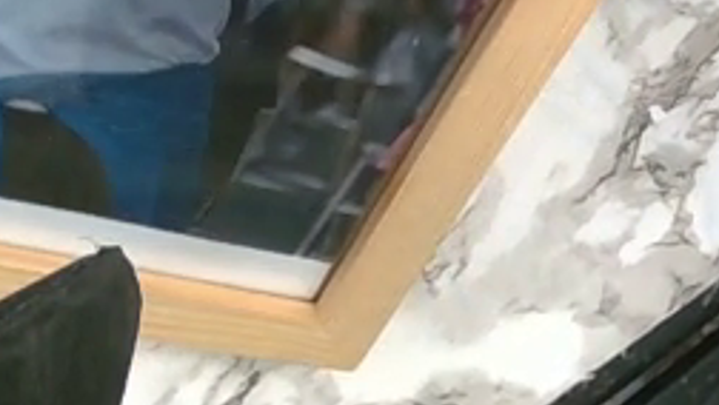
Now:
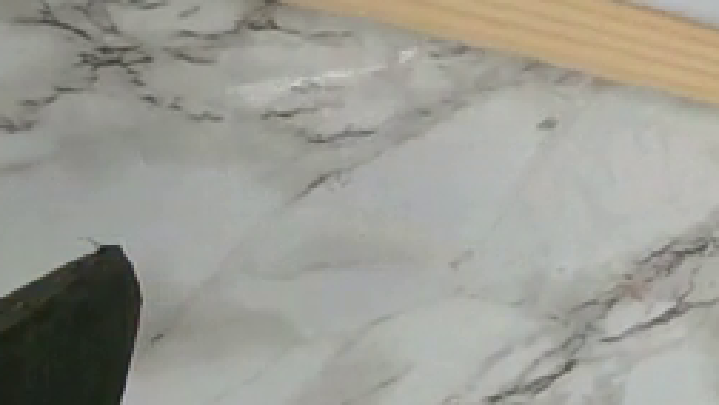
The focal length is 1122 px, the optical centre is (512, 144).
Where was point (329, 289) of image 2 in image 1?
out of view
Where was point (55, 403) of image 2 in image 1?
on the gripper
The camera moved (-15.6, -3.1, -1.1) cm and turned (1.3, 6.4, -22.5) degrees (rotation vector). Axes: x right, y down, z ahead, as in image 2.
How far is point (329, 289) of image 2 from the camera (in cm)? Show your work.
Match in image 1: out of view, so can't triangulate
Depth by eye ≈ 28.9 cm
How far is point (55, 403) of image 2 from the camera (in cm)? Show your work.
Match in image 1: it moves with the camera, so can't triangulate
Depth by eye ≈ 12.1 cm
